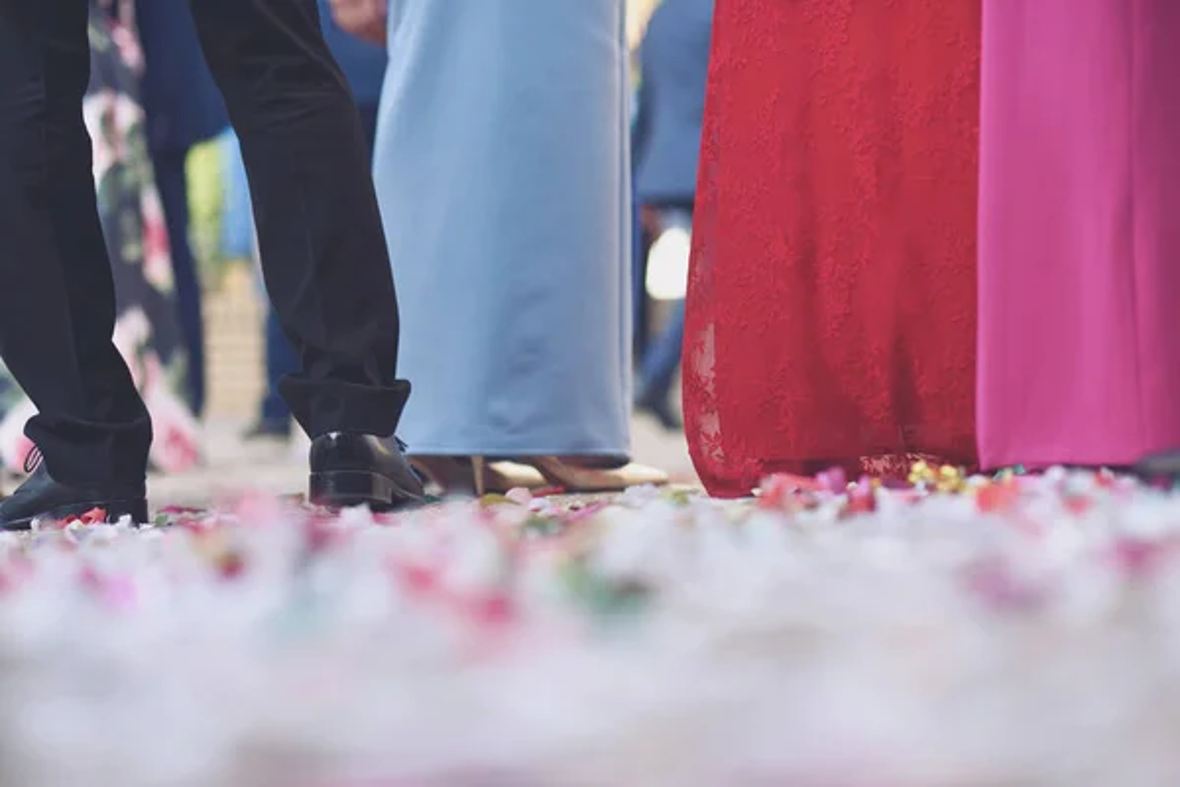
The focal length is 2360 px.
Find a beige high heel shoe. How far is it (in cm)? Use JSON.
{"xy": [596, 475], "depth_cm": 367.4}
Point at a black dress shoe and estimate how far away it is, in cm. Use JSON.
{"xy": [362, 473], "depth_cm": 297.6}
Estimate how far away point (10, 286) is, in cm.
298.8
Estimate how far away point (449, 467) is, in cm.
362.5
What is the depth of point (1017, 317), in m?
3.11
